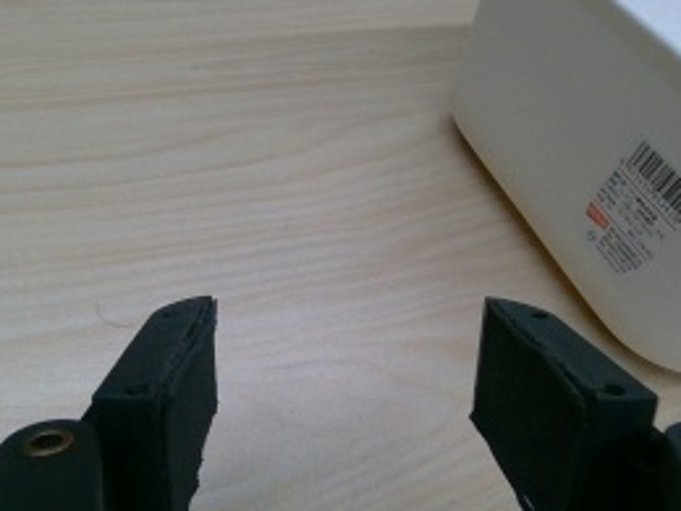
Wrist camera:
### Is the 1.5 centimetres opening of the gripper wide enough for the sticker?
No

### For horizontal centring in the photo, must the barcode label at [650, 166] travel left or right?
Left

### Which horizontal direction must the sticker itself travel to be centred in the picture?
Left

